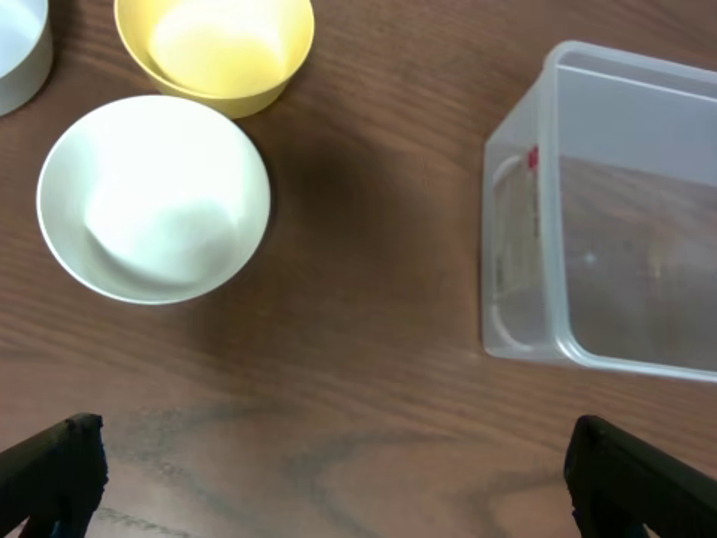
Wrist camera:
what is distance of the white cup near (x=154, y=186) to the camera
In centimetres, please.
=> 30cm
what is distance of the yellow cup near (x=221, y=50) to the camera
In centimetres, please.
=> 34cm
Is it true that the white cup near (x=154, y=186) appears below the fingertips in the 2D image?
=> No
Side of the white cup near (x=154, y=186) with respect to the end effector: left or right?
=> Left
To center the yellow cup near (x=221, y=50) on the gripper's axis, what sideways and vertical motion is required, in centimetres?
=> Left 8cm and up 6cm
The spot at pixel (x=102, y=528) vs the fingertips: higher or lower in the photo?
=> Lower
